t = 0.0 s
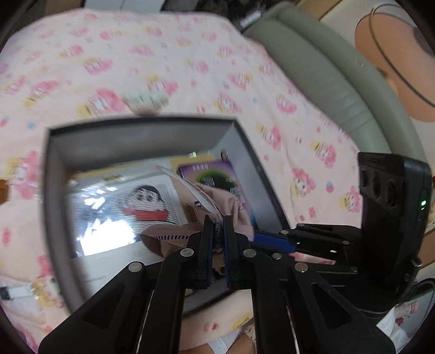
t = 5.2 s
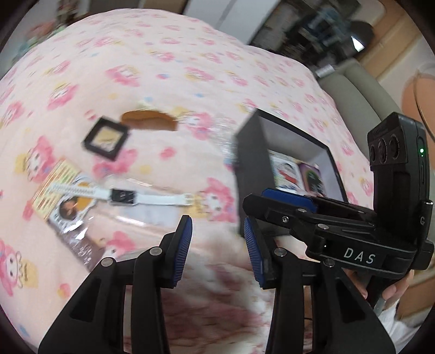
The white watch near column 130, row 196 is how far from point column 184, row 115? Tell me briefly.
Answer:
Estimated: 215 millimetres.
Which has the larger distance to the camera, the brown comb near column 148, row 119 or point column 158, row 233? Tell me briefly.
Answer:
I'd go with the brown comb near column 148, row 119.
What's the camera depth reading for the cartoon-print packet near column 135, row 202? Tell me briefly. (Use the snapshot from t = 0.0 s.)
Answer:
I'd say 203 millimetres.
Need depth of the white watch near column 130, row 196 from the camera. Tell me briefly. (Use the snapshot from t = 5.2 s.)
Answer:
It's roughly 230 millimetres from the lens.
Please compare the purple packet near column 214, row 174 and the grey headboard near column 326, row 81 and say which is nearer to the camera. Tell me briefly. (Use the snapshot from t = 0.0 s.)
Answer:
The closer one is the purple packet.
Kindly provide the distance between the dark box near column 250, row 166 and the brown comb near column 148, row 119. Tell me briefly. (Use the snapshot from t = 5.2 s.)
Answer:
roughly 219 millimetres
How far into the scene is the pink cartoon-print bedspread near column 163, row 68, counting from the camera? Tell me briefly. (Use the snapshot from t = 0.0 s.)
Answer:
The pink cartoon-print bedspread near column 163, row 68 sits about 385 millimetres away.
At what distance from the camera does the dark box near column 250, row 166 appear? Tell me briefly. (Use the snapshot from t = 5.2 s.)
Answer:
It's about 303 millimetres away.
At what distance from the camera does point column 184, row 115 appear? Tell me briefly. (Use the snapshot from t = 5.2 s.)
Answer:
352 millimetres.
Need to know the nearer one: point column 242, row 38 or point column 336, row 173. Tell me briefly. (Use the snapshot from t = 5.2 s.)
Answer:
Point column 336, row 173, it seems.
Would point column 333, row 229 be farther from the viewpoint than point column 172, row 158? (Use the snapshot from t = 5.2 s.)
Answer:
No.
